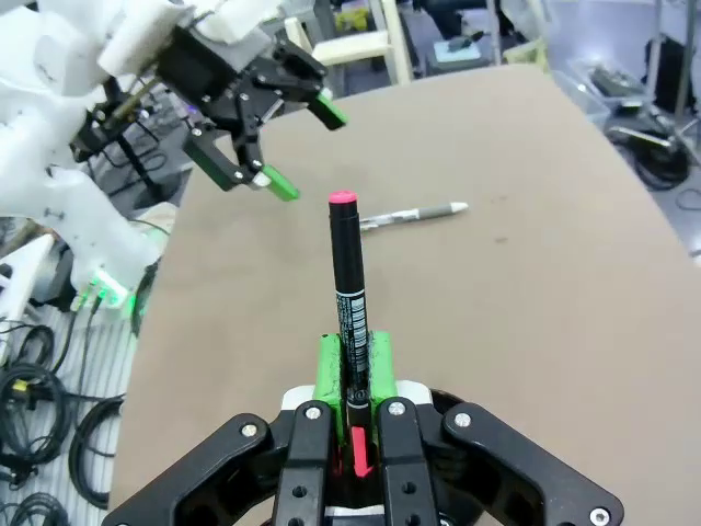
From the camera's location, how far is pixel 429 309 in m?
0.332

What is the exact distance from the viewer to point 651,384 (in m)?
0.234

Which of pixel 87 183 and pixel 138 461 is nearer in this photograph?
pixel 138 461

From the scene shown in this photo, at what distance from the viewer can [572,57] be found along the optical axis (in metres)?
2.026

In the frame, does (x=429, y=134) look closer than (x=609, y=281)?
No

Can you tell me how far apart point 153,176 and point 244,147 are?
90.66 inches

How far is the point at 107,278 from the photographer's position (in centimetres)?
60.5

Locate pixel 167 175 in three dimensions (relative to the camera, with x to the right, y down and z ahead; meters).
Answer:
(-1.120, -0.583, 2.182)

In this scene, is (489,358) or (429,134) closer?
(489,358)

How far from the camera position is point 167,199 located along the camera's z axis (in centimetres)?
200.7

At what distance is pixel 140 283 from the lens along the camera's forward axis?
0.639 metres

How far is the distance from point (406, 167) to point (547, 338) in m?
0.258

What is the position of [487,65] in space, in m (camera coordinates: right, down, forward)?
(0.583, -0.888, 1.479)

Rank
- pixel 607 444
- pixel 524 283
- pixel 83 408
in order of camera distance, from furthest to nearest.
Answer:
1. pixel 83 408
2. pixel 524 283
3. pixel 607 444

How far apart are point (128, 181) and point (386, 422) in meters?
2.789

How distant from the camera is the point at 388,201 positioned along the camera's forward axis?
427 millimetres

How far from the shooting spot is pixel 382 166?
46.7 cm

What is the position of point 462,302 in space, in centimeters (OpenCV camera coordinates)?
(9.4, 2.6, 32.7)

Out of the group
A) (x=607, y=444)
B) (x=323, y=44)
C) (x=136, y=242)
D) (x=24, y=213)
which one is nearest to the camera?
(x=607, y=444)

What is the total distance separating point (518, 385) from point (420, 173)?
265 mm

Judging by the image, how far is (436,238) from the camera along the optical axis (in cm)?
37.7

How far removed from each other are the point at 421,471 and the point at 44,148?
0.649 m

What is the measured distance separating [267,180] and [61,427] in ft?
1.864
